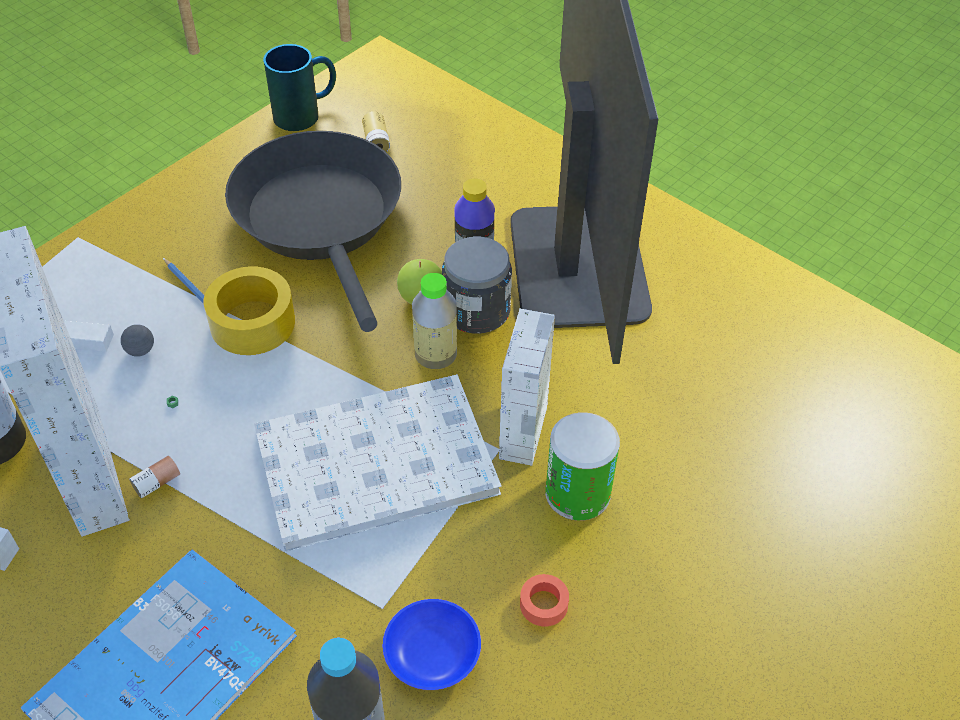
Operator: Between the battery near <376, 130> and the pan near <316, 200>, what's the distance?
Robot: 15 centimetres
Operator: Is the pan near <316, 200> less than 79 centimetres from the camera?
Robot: nope
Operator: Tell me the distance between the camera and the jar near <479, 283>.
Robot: 139 centimetres
